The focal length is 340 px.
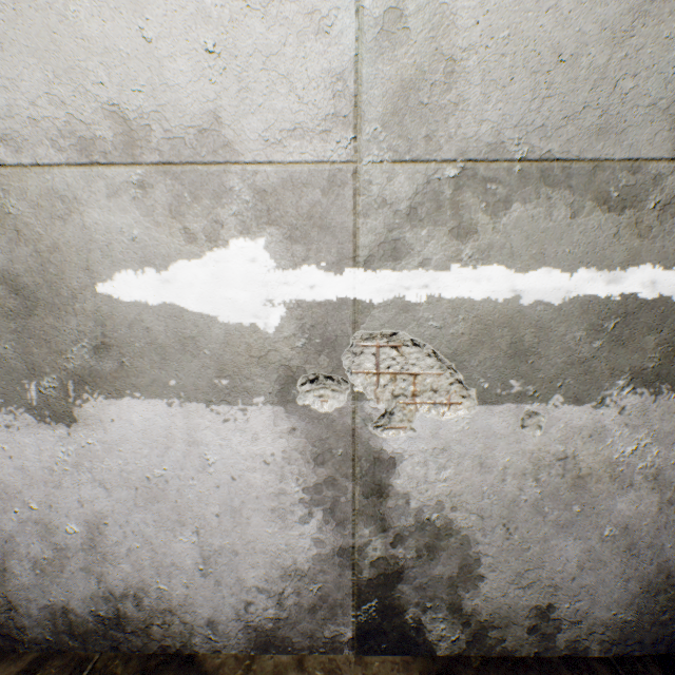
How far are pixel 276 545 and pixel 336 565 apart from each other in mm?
300

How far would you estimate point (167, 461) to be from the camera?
154cm

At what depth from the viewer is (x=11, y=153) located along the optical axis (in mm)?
1268

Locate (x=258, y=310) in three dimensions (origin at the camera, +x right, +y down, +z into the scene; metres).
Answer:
(-0.33, -0.11, 1.42)

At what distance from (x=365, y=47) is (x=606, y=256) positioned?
120cm

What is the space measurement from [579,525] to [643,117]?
169 centimetres

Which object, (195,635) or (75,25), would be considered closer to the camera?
(75,25)

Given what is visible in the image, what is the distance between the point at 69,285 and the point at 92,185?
42cm

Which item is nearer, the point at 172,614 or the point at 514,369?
the point at 514,369

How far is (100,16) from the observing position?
108 cm

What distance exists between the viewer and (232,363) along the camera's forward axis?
1460 mm

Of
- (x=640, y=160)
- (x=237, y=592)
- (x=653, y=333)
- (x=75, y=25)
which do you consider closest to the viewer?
(x=75, y=25)

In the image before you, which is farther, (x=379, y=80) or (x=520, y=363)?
(x=520, y=363)

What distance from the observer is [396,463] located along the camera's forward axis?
5.00ft

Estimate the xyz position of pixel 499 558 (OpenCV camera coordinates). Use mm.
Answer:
(759, 1036, 1583)

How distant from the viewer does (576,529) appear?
156cm

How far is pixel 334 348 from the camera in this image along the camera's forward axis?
144cm

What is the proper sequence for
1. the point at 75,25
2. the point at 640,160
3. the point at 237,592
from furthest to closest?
the point at 237,592 → the point at 640,160 → the point at 75,25

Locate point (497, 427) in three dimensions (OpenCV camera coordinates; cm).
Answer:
(71, 40, 149)

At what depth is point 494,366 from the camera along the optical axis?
145 cm

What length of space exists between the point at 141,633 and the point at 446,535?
1.56 metres

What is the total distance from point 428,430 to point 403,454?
0.16 metres

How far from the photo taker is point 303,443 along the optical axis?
4.97ft
